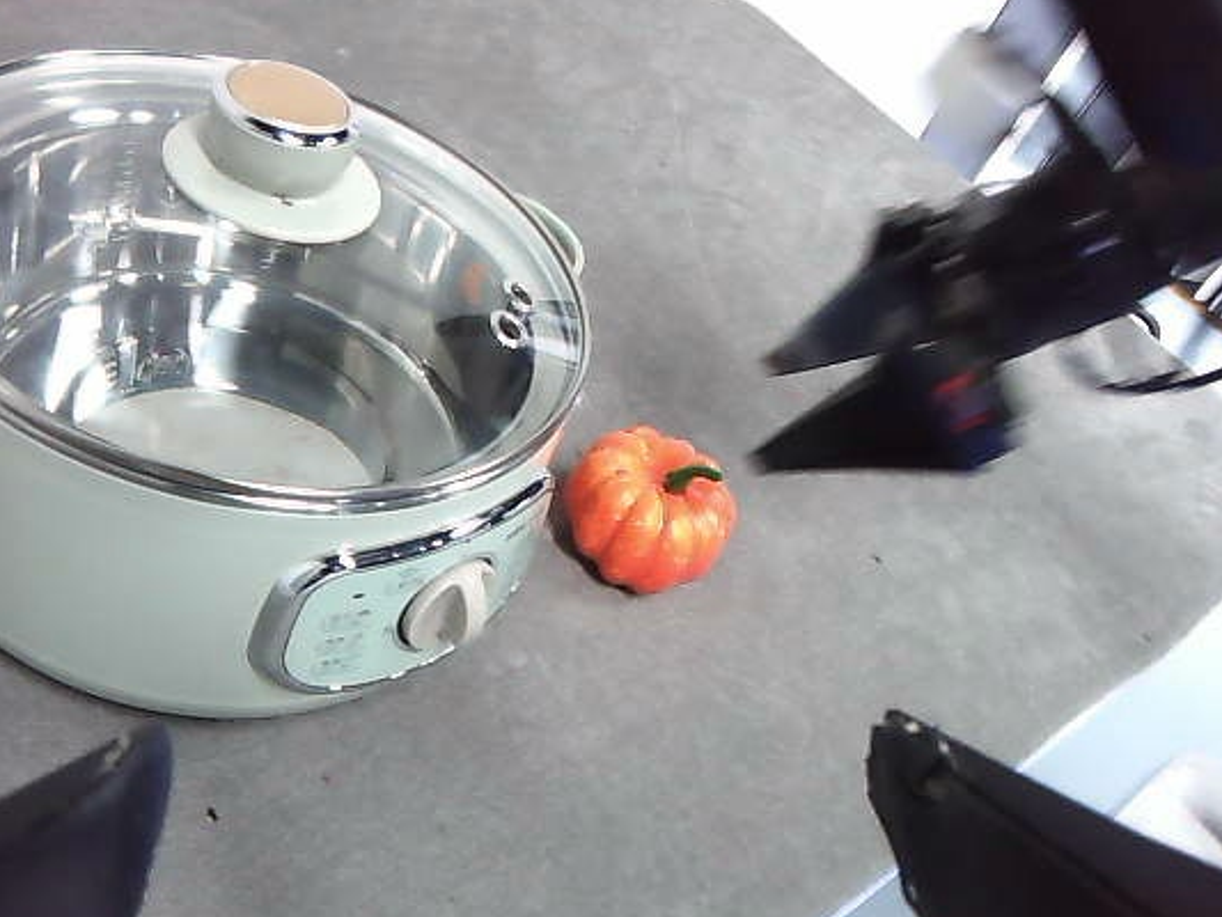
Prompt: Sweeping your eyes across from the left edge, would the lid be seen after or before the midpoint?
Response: before

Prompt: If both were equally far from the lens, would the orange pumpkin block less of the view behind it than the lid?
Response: yes

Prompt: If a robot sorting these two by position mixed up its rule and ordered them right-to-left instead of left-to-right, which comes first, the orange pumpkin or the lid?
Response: the orange pumpkin

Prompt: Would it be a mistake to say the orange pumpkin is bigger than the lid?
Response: yes

